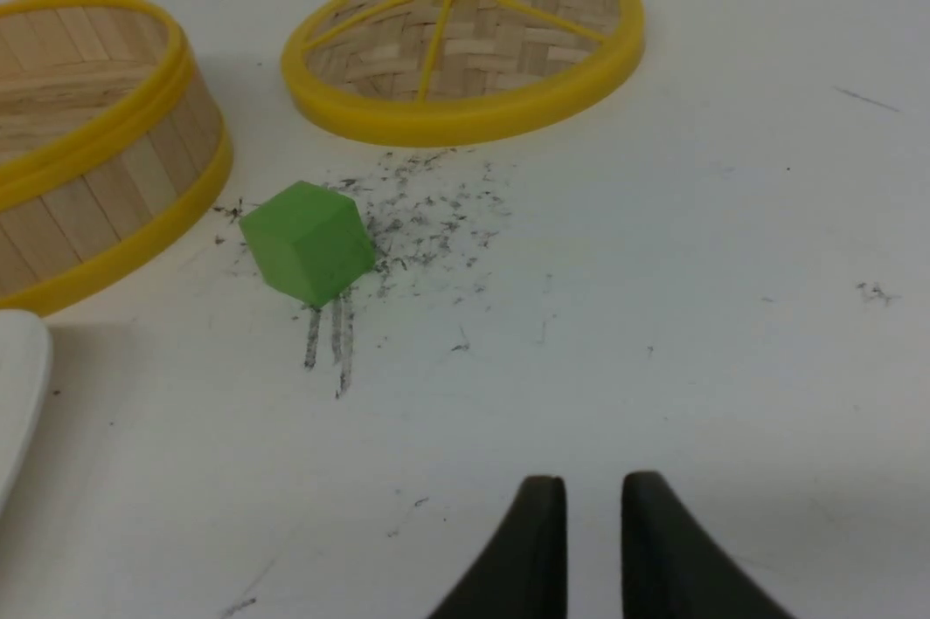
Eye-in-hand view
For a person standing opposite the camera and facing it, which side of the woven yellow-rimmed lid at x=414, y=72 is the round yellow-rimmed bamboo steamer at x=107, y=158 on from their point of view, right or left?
Right

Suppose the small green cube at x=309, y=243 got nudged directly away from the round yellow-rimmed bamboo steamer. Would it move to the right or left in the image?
Right

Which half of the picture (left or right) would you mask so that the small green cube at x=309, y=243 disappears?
Left

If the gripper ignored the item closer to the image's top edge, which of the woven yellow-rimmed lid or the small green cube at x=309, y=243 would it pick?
The small green cube

